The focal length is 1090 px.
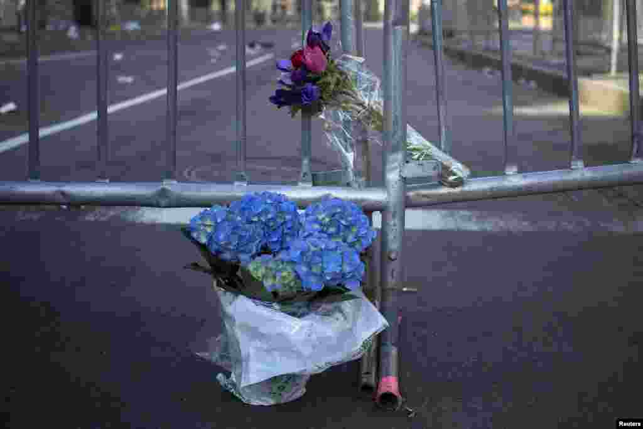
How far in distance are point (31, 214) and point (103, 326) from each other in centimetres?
214

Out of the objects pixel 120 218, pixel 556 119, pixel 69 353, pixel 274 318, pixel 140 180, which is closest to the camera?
pixel 274 318

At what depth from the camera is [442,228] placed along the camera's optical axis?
563 cm

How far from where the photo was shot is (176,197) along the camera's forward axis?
11.0ft

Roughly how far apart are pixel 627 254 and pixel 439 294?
1.14 m

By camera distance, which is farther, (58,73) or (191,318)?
(58,73)

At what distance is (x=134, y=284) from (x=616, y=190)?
3.37m

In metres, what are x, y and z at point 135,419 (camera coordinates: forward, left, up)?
(3.05, 0.52, -0.58)

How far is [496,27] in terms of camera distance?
2520cm

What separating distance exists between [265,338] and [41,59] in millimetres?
20298

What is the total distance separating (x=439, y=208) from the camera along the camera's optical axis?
6105 mm

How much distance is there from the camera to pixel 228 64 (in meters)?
21.1

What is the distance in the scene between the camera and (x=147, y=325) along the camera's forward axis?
395 cm

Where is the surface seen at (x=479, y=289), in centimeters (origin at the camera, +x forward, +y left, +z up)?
(448, -65, -31)

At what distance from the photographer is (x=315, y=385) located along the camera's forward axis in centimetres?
333

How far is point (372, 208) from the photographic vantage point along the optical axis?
3301 millimetres

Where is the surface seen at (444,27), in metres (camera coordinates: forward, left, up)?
(34.03, -3.84, 5.83)

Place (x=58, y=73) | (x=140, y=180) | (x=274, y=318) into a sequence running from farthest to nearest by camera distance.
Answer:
(x=58, y=73) > (x=140, y=180) > (x=274, y=318)

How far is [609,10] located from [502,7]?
14656 mm

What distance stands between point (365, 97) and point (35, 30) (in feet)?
3.51

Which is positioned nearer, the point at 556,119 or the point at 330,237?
the point at 330,237

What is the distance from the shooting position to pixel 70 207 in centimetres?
598

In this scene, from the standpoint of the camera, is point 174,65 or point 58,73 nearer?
point 174,65
